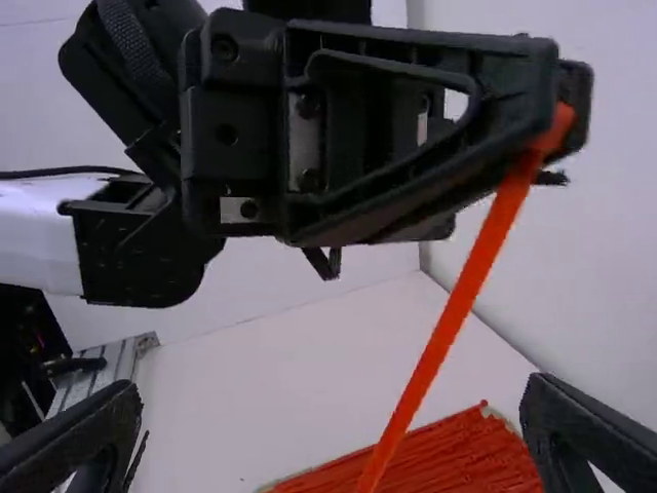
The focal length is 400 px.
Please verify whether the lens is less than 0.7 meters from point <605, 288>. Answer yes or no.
yes

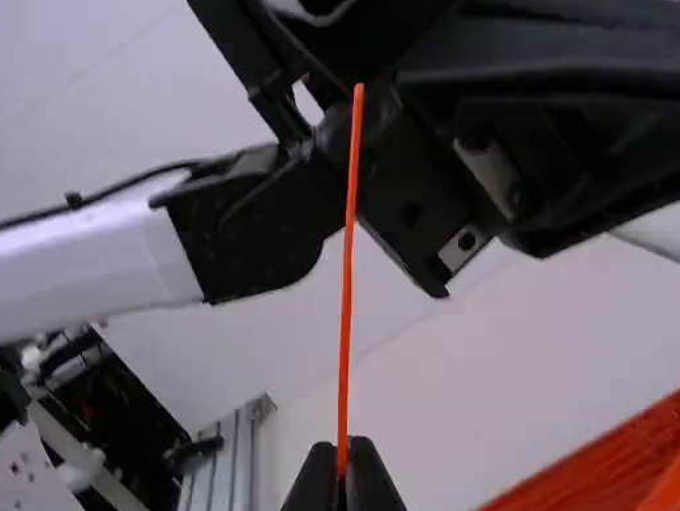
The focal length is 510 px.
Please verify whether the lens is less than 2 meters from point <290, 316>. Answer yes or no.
yes

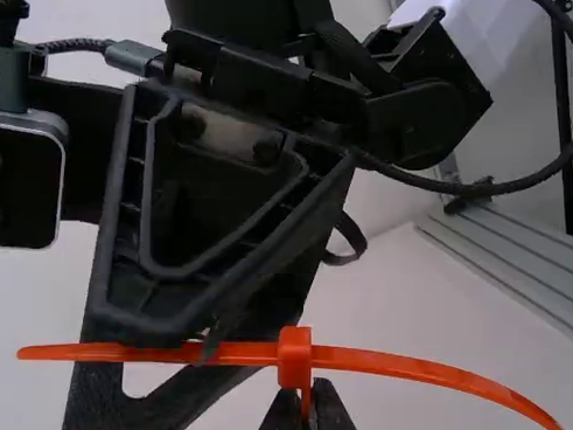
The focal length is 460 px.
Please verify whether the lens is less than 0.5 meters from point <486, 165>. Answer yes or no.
no

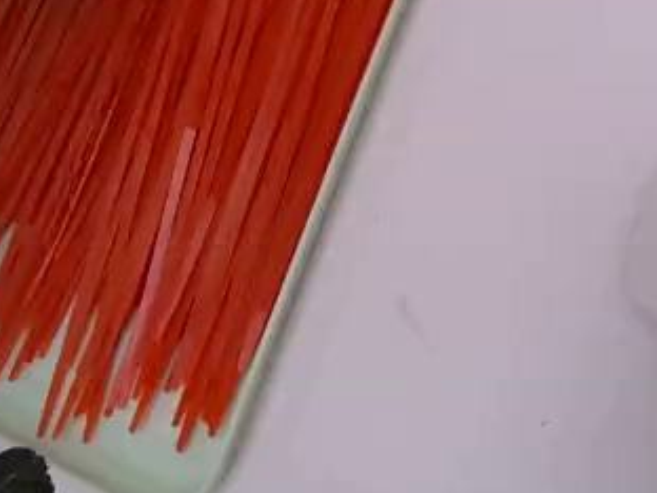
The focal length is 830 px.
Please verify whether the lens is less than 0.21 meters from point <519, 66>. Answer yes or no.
no

